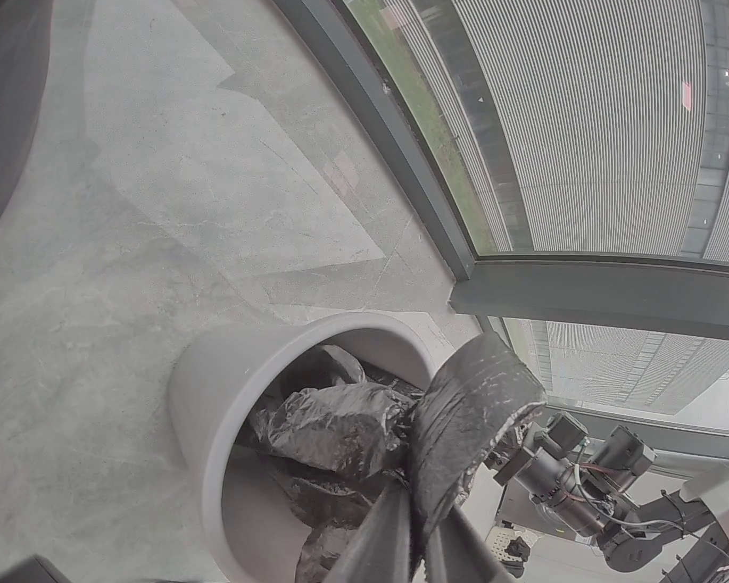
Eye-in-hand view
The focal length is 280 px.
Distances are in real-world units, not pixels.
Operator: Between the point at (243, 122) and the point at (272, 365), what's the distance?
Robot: 362 millimeters.
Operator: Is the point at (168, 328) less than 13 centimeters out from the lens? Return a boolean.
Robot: False
